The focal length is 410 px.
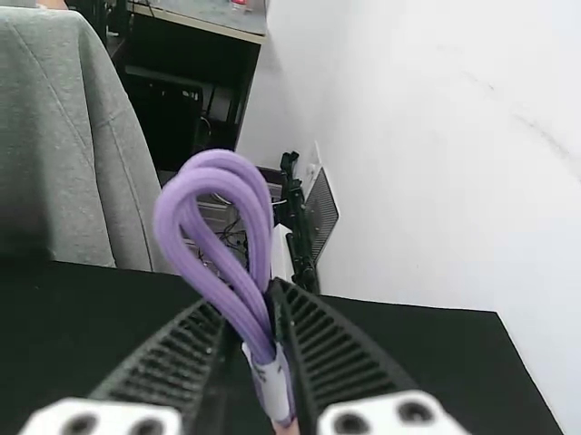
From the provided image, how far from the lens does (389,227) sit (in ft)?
3.222

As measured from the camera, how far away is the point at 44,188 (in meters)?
0.513

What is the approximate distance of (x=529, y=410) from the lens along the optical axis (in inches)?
19.28

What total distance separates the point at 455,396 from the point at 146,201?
483 mm

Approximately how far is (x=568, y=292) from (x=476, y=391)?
7.20 inches

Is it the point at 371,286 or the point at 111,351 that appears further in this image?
the point at 371,286

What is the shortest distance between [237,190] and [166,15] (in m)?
1.604

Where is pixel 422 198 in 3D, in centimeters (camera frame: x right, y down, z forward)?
(29.3, -3.1, 87.2)

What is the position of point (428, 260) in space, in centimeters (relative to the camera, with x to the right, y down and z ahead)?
(28.8, 9.5, 82.0)

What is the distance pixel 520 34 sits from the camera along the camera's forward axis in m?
0.670

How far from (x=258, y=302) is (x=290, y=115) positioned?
1.739 meters

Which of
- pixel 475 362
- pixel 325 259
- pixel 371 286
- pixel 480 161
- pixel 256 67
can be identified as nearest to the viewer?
pixel 475 362

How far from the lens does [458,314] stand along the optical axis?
58.5 centimetres

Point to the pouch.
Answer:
(271,384)

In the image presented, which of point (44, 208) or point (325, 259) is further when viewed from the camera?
point (325, 259)

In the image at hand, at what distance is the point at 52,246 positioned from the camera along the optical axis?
0.549m

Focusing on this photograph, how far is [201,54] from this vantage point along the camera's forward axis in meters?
1.703

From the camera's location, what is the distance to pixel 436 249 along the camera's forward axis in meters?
0.802
